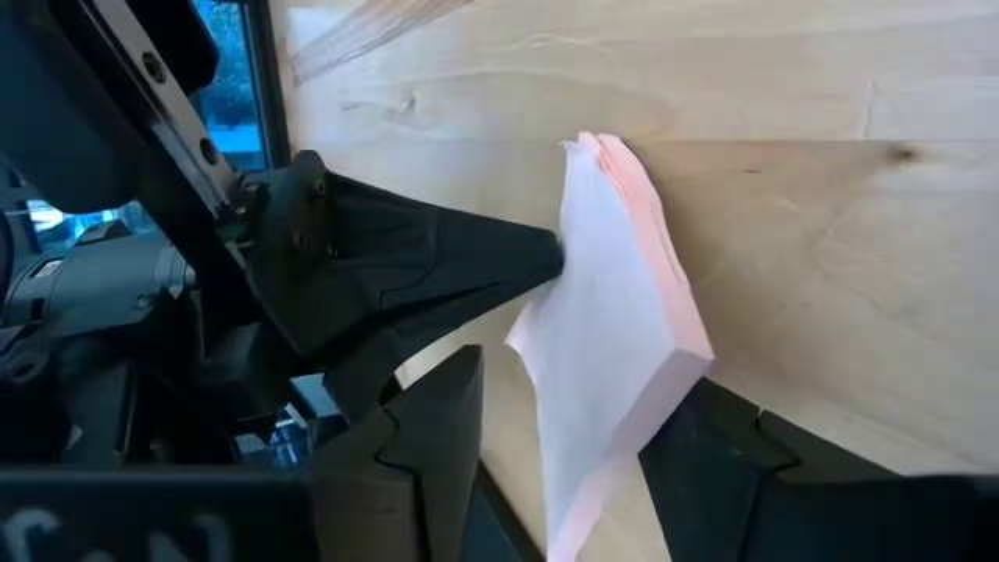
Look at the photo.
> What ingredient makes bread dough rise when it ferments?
Yeast
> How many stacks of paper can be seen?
There is one stack of paper.
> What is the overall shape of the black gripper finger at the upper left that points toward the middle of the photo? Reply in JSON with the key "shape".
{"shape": "tapered"}
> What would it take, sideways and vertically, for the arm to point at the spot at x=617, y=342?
Adjust 1.2 cm right and 1.1 cm up.
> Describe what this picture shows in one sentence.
Black robotic gripper parts are around a pale pink stack of thin sheets over a light wooden surface.
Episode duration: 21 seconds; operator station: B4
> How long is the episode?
The episode is 21 seconds long.
